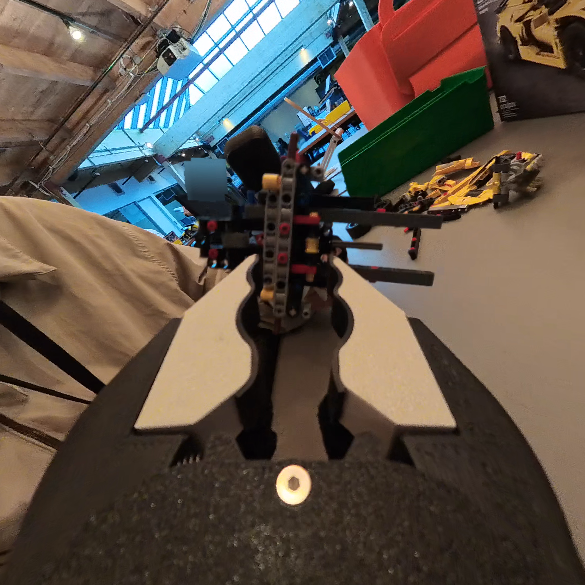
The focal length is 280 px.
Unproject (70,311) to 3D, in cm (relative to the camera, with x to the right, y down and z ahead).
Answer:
(-25.9, 2.1, 34.0)

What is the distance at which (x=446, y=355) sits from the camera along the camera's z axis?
7.9cm

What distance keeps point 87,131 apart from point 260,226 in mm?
6125

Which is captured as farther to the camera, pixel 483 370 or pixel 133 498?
pixel 483 370

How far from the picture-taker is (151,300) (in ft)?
1.306

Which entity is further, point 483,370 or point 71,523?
point 483,370

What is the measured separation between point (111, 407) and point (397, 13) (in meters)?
0.857

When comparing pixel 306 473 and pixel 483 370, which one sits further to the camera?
pixel 483 370

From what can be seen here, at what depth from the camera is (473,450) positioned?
0.058m

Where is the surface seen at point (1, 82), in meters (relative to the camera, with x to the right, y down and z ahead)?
(-3.424, -2.480, 3.408)

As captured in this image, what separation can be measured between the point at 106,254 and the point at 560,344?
0.481 meters

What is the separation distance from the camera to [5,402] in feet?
0.898

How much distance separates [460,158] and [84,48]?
551.1cm

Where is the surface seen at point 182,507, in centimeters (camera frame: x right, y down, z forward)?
(-1.8, 3.5, 4.8)

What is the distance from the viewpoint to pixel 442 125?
510mm

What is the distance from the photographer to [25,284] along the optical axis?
0.325 m

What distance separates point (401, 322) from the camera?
91 millimetres

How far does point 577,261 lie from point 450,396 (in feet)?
0.799

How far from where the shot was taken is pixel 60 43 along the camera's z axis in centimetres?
356.9

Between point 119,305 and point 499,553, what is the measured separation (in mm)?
421

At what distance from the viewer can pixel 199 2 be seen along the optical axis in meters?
3.952
